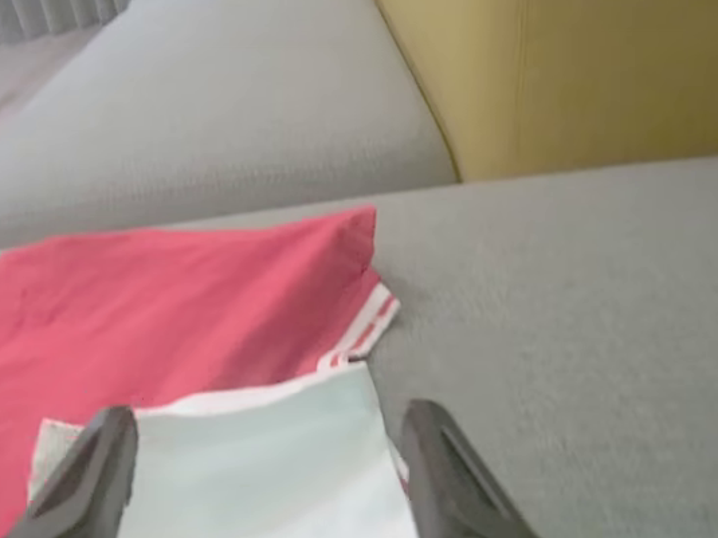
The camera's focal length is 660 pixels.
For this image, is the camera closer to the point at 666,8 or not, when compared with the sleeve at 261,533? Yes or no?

No

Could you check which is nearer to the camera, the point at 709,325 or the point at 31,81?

The point at 709,325

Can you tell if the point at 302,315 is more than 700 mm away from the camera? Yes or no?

No

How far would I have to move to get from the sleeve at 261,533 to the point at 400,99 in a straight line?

610 mm

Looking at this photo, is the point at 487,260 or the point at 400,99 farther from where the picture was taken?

The point at 400,99

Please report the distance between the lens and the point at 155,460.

222 mm

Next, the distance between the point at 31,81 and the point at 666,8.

2734 mm

